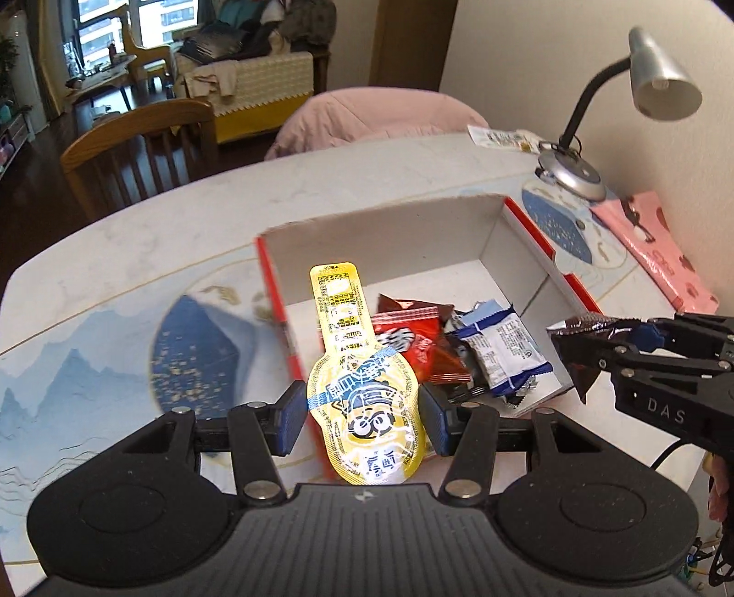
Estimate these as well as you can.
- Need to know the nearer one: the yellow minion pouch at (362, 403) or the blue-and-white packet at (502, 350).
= yellow minion pouch
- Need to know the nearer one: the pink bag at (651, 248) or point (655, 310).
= point (655, 310)
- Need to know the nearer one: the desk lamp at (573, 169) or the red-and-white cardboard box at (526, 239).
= red-and-white cardboard box
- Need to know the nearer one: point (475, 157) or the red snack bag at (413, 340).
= red snack bag at (413, 340)
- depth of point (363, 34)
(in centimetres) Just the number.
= 161.1
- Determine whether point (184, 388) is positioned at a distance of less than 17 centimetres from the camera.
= No.
